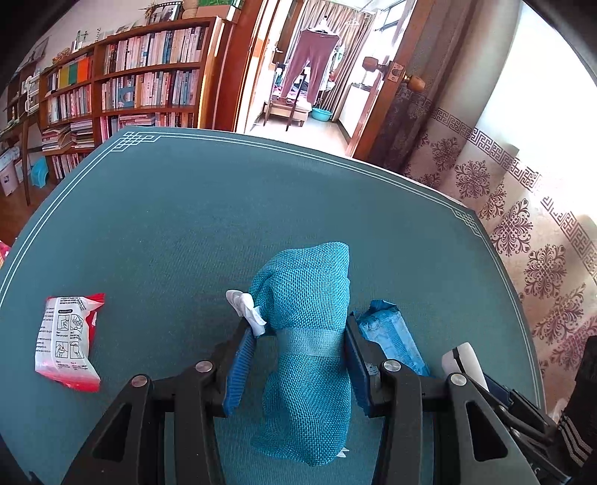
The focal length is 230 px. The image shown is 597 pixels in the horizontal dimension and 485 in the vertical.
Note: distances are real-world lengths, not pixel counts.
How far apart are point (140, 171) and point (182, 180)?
0.07 metres

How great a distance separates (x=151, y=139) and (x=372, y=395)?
0.40 m

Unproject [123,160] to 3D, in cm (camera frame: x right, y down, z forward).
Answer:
(-24.1, -13.9, 22.3)

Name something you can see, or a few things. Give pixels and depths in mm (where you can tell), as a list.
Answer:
- teal woven pouch (310, 269): 106 mm
- green table mat (187, 205): 203 mm
- patterned curtain (522, 224)
- blue packet (392, 336): 150 mm

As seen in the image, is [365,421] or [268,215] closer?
[365,421]

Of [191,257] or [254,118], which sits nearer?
[191,257]

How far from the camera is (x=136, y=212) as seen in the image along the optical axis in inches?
7.14

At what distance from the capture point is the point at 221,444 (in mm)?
98

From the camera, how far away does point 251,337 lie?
10.0 cm

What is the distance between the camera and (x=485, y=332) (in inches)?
8.18

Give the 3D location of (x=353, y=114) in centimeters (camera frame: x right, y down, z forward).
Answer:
(84.3, -231.2, 297.8)

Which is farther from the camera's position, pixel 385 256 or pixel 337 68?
pixel 337 68

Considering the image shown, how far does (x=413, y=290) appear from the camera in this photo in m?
0.21

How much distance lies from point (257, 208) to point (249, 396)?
172mm

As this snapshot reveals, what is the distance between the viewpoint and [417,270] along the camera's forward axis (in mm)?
237

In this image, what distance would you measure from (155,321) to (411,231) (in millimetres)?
301

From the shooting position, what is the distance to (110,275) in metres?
0.14

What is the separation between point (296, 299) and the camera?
0.10m
